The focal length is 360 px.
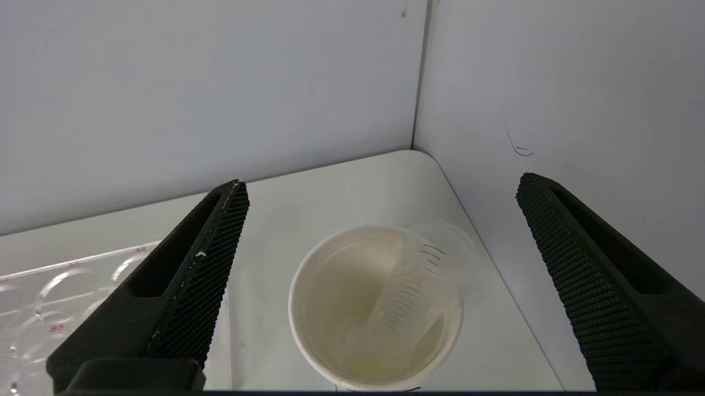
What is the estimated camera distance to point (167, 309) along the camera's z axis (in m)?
0.074

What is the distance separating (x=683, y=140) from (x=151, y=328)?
0.526 ft

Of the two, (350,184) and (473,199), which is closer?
(473,199)

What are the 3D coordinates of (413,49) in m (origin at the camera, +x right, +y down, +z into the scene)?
(0.046, -0.122, 0.284)

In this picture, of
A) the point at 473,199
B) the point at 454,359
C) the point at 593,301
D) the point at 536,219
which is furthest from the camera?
the point at 473,199

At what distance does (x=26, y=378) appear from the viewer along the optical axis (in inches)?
8.54

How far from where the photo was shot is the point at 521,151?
0.201 metres

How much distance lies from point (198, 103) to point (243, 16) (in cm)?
7.5

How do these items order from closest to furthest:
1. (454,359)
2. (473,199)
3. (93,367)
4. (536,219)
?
(93,367)
(536,219)
(454,359)
(473,199)

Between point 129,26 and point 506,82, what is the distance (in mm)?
228

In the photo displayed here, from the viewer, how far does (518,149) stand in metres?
0.204

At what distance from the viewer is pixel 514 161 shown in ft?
0.688

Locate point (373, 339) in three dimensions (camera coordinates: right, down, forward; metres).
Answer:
(0.008, 0.063, 0.164)

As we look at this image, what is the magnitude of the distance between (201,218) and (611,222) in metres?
0.161

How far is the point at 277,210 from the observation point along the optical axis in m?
0.306

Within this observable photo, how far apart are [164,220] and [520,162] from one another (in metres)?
0.279

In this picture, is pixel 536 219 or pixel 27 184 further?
pixel 27 184

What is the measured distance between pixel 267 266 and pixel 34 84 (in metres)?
0.193

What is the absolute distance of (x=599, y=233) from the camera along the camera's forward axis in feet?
0.309

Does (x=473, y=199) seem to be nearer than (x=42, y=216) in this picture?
Yes

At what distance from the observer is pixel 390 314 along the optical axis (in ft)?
0.542

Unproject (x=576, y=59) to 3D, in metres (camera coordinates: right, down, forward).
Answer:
(0.093, -0.061, 0.150)

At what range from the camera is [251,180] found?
13.44 inches
